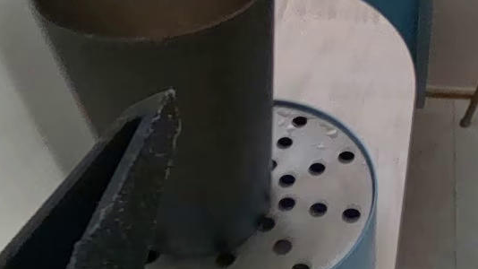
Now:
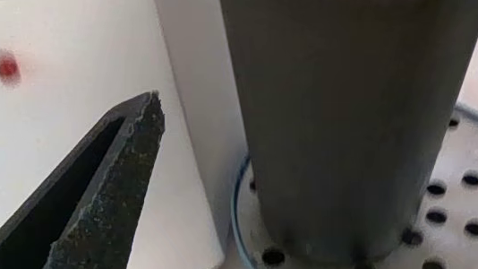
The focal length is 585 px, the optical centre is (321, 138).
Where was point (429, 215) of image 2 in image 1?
[281, 202]
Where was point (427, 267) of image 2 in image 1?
[278, 246]
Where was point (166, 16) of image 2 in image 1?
[16, 69]
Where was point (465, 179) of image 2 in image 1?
[311, 168]
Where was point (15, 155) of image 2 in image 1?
out of view
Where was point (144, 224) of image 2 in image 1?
hidden
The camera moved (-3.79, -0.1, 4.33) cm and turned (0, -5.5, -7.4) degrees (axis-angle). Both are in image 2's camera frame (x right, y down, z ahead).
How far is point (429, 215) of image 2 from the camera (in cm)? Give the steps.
In image 1: (281, 202)
Lens distortion: small
Without the rotation = (281, 202) rotated by (0, 5.5, 7.4) degrees = (329, 200)
Shift in x = 329 - 429 = -100 px
Pixels from centre = 329 - 321 = 8 px
Depth = (focal length * move right - pixels from centre * move ahead) / shift = (585 * (-3.79) - 8 * 4.33) / (-100) = (-2217.15 - 34.64) / (-100) = -2251.79 / (-100) = 22.5 cm
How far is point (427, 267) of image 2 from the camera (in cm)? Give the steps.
In image 1: (278, 246)
Lens distortion: small
Without the rotation = (278, 246) rotated by (0, 5.5, 7.4) degrees = (321, 243)
Shift in x = 321 - 427 = -106 px
Pixels from centre = 321 - 321 = 0 px
Depth = (focal length * move right - pixels from centre * move ahead) / shift = (585 * (-3.79) - 0 * 4.33) / (-106) = (-2217.15 - 0) / (-106) = -2217.15 / (-106) = 20.9 cm
